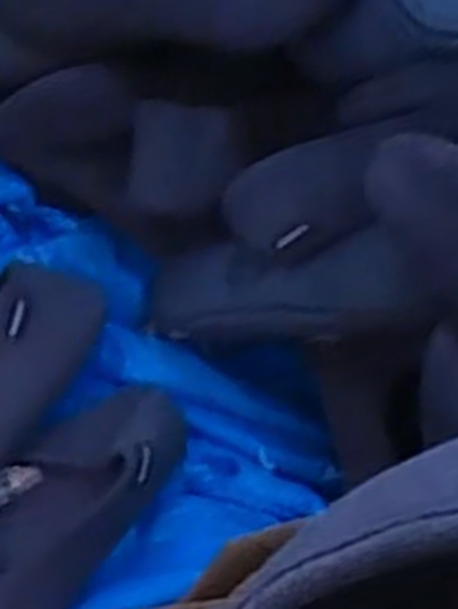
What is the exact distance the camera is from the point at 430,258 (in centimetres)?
63.1

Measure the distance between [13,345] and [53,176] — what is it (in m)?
0.177

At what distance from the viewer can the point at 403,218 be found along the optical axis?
0.647 meters

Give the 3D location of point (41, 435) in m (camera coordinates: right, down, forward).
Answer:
(-0.127, 0.088, 0.763)

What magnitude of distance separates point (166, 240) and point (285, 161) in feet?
0.346

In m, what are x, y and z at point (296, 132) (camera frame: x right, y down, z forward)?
(0.044, -0.114, 0.760)

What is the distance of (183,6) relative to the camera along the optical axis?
0.764m

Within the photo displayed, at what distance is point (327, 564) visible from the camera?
226 mm

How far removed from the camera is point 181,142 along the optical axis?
2.552 ft

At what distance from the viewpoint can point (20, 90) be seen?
0.813 metres

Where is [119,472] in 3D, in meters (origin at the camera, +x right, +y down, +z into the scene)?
(-0.070, 0.107, 0.724)

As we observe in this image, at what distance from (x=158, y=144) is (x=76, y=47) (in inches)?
3.66

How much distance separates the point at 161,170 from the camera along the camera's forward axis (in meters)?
0.781

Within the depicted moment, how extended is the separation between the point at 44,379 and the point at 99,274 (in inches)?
5.03

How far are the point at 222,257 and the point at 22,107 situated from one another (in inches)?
7.37

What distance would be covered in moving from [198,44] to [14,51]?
5.96 inches

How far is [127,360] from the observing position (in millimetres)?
828

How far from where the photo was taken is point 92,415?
2.533 feet
